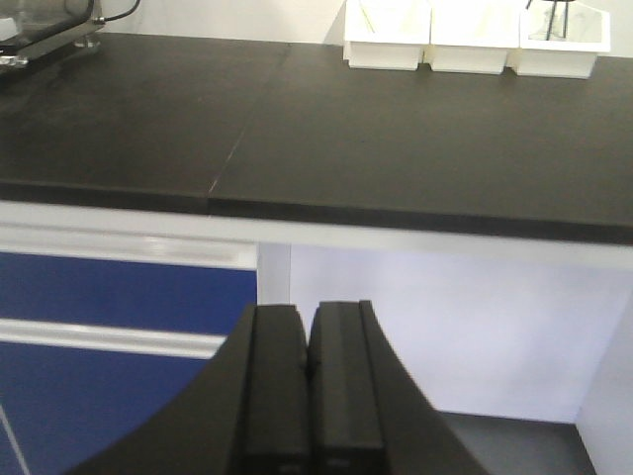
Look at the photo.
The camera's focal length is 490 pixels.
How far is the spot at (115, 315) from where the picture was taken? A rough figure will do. approx. 0.60 metres
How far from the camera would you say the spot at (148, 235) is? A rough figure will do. approx. 0.53 metres
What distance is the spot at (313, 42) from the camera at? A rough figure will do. approx. 1.14 metres
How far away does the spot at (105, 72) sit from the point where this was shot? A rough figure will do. approx. 0.86 metres
